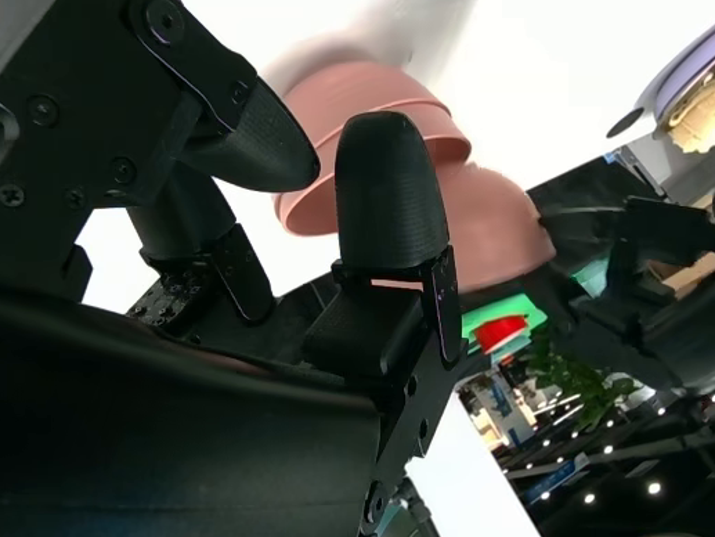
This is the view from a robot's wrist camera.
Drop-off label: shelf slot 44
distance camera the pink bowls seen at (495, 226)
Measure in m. 0.29m
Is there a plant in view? Yes, green leaves are visible in the background.
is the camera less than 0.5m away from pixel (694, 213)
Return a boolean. True
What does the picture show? A black robotic gripper is close to pink bowls by a white surface, with a large indoor space with ceiling lights in the background.
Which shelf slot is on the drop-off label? Shelf slot 44
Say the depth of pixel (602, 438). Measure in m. 5.40m
